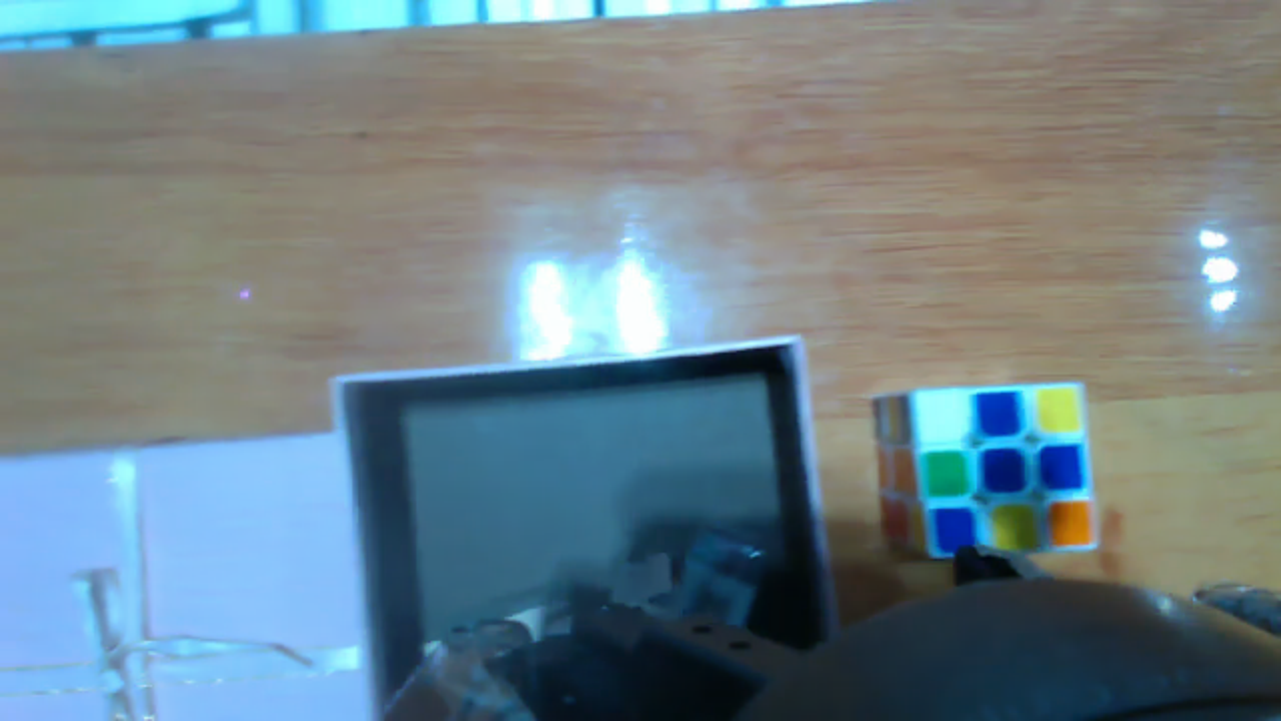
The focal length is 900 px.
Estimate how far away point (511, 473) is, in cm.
34.8
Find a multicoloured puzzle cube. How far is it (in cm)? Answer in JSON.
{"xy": [981, 447], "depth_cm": 29.7}
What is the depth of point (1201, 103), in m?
0.362
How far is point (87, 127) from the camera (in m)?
0.354
